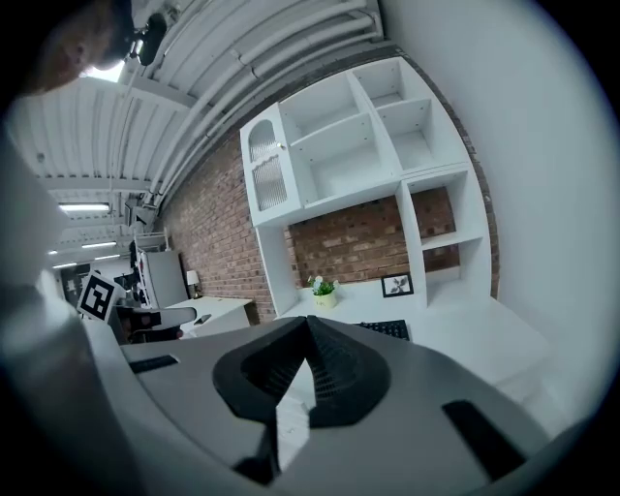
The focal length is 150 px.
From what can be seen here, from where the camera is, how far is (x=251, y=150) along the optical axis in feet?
2.33

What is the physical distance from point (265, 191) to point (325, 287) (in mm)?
569

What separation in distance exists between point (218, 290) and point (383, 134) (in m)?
1.94

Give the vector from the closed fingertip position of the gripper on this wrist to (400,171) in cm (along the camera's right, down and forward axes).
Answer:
(33.3, -32.0, 33.8)

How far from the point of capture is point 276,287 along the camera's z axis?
30.81 inches

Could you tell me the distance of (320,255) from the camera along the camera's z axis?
0.94m

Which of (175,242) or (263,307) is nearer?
(263,307)

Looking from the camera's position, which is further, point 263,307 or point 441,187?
point 263,307

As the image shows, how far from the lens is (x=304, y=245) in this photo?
0.98 meters

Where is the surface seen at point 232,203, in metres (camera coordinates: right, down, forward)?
(-0.722, -0.395, 1.251)

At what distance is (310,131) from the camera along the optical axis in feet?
2.60

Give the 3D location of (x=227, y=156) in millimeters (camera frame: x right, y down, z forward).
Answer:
(-858, -928, 1258)

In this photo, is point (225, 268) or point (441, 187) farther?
point (225, 268)

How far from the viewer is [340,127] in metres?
0.53

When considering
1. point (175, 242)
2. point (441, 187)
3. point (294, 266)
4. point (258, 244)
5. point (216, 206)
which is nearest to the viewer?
point (441, 187)

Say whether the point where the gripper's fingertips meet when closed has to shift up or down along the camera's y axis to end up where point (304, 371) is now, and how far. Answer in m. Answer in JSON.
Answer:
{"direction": "down", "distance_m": 0.312}

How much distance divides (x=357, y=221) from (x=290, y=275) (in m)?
0.54

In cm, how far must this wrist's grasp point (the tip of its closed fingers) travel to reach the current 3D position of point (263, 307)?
126.6

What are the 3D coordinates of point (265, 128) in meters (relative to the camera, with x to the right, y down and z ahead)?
(-0.243, -0.648, 0.660)

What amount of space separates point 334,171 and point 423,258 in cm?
69.4

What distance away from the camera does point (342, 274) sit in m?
0.89

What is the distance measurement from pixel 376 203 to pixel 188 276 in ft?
7.29

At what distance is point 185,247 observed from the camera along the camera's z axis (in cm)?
180.9

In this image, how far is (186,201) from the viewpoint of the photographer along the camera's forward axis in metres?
1.71

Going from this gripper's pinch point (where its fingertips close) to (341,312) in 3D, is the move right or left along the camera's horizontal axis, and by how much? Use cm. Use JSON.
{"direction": "right", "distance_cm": 15.9}

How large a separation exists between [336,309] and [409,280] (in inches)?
15.65

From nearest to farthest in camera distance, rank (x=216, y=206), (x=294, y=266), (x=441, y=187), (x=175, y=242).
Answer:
(x=441, y=187) < (x=294, y=266) < (x=216, y=206) < (x=175, y=242)
